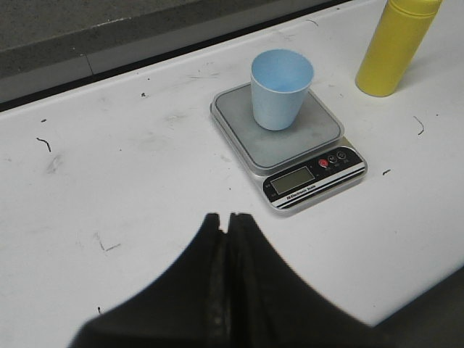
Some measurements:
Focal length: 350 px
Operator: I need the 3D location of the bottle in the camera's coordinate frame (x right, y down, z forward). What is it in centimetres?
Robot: 22.0, -17.4, 45.7
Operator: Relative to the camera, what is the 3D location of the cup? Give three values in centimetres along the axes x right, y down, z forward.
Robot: 6.5, -10.8, 45.9
